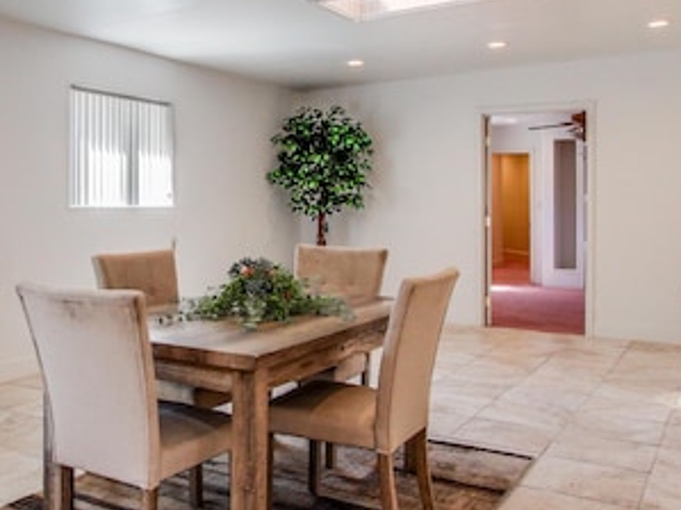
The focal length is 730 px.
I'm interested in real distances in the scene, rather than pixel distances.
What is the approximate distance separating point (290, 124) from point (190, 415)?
16.4 feet

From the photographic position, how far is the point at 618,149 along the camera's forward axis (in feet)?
20.4

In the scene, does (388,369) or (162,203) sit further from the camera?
(162,203)

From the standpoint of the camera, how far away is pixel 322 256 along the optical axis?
3.97m

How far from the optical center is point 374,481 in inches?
126

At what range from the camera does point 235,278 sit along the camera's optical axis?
2.87 metres

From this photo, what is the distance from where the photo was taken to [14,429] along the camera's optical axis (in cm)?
377

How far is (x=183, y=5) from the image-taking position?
4.28 meters

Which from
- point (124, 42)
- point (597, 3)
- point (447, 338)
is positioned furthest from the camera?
point (447, 338)

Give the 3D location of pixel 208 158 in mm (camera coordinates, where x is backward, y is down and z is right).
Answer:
(-6439, -877, -1194)

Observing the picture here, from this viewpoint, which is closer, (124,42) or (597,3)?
(597,3)

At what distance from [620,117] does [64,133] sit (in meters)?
4.44

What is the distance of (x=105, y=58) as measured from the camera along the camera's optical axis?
5317 mm

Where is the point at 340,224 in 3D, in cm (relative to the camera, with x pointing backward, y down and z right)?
(-757, -33, -2)

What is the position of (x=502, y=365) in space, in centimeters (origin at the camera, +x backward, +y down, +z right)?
(-537, 77, 114)

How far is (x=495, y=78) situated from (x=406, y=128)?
3.18 feet

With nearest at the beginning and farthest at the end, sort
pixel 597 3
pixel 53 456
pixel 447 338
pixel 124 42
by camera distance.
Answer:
pixel 53 456 → pixel 597 3 → pixel 124 42 → pixel 447 338

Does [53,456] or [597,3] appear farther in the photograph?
[597,3]

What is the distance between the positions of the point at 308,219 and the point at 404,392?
5.19 meters

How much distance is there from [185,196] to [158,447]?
14.0 ft

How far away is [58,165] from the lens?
498cm

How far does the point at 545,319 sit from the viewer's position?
24.4ft

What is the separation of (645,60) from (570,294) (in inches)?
167
